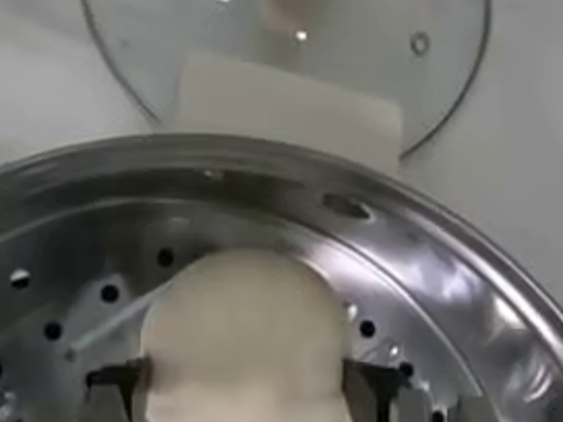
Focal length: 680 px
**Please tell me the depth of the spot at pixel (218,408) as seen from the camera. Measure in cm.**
About 21.6 cm.

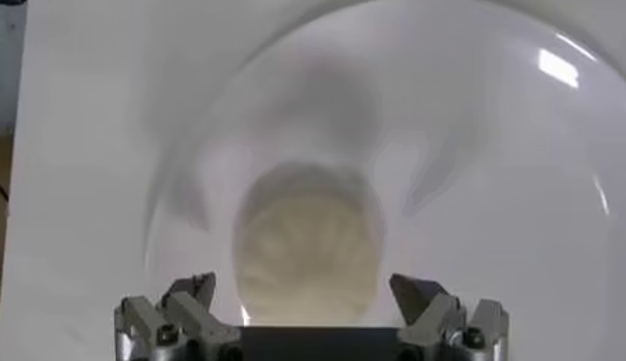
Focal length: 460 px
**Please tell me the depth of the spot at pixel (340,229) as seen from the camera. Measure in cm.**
About 27.0 cm.

